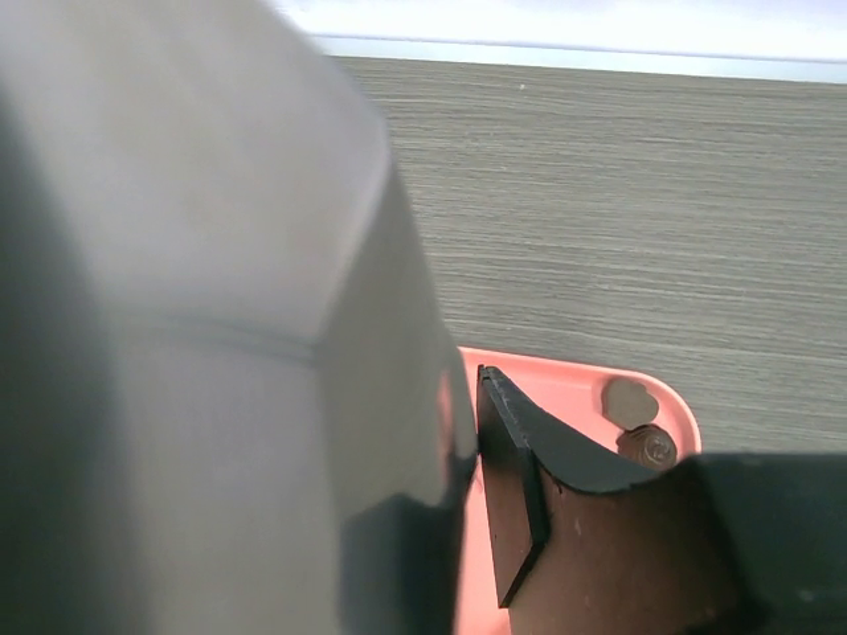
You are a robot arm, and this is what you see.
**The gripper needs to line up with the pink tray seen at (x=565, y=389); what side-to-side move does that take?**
Right by 7.8 cm.

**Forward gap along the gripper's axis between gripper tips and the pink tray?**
~6.7 cm.

